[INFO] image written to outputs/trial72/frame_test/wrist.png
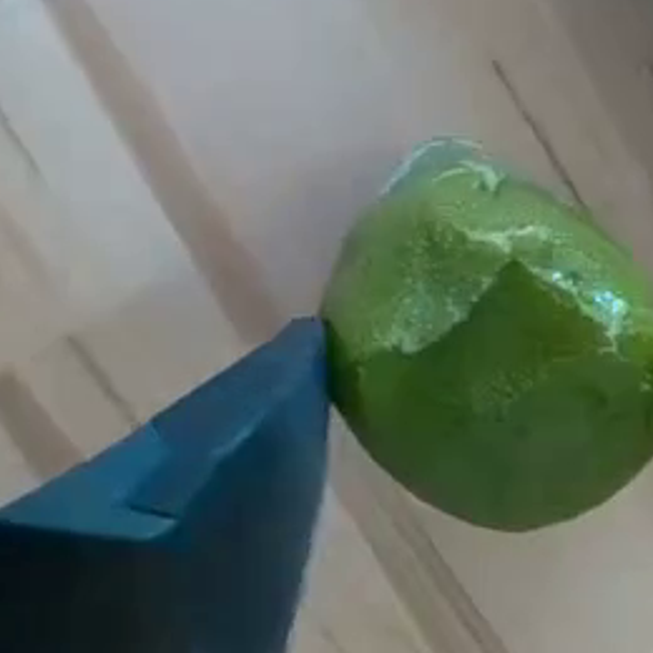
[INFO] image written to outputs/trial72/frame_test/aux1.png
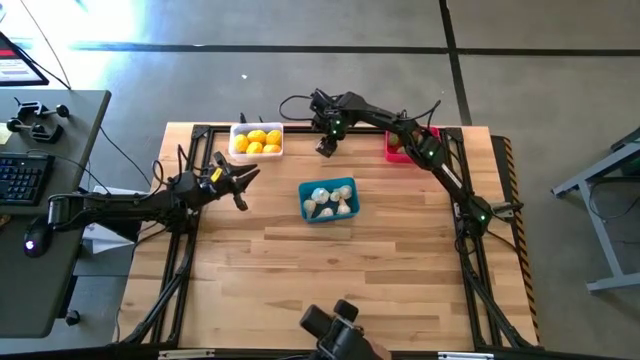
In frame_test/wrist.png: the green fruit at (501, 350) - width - 1.9 inches
